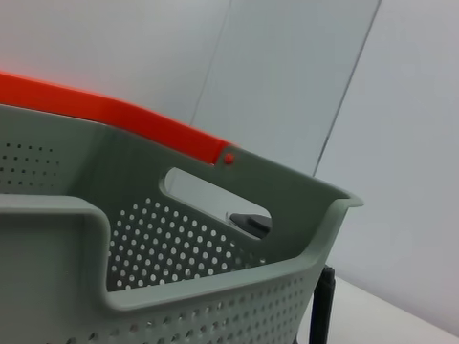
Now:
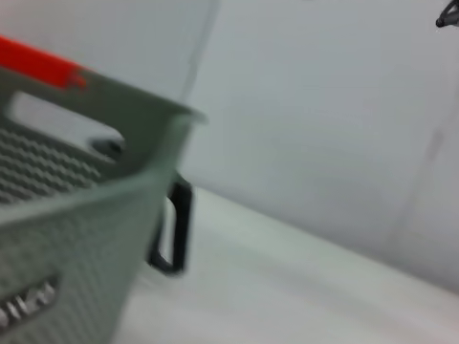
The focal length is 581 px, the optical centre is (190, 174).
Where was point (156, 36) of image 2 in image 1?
[292, 119]
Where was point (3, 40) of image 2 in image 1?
[164, 121]
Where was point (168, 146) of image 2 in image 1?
[330, 230]
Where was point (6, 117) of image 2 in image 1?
[160, 191]
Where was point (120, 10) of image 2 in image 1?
[262, 93]
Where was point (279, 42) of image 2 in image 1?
[419, 127]
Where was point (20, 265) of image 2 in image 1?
[197, 338]
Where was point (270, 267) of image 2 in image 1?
out of view
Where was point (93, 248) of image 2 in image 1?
[254, 328]
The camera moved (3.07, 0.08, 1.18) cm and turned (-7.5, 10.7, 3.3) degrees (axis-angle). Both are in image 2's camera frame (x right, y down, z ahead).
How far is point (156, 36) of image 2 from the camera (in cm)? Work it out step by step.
Match in image 1: (292, 119)
Lens distortion: small
With the camera's turn undone = (292, 119) rotated by (7.5, -10.7, -3.3) degrees = (178, 39)
Shift in x = 178 - 156 = 22 px
Pixels from centre = 178 - 190 = -12 px
Depth = (focal length · move right - pixels from centre · move ahead) / shift = (581 · 3.07 - (-12) · 1.18) / 22 = (1783.67 - (-14.16)) / 22 = 1797.83 / 22 = 81.7 cm
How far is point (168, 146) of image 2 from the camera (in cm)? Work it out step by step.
Match in image 1: (330, 230)
Lens distortion: small
With the camera's turn undone = (330, 230) rotated by (7.5, -10.7, -3.3) degrees = (219, 148)
Shift in x = 219 - 168 = 51 px
Pixels from centre = 219 - 190 = 29 px
Depth = (focal length · move right - pixels from centre · move ahead) / shift = (581 · 3.07 - 29 · 1.18) / 51 = (1783.67 - 34.22) / 51 = 1749.45 / 51 = 34.3 cm
